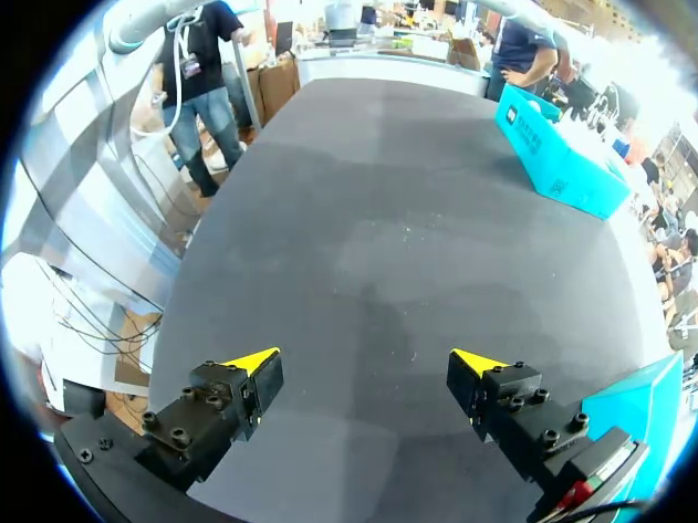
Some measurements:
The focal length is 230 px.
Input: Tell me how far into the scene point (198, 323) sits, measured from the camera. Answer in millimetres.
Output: 262 millimetres or so.
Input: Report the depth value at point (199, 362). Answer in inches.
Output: Depth: 9.3 inches.
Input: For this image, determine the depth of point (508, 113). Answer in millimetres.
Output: That's 437 millimetres.
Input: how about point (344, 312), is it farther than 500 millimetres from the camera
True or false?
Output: false
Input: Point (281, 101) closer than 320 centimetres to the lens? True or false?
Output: true
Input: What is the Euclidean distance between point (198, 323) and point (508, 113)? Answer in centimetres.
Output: Roughly 83.5 centimetres.
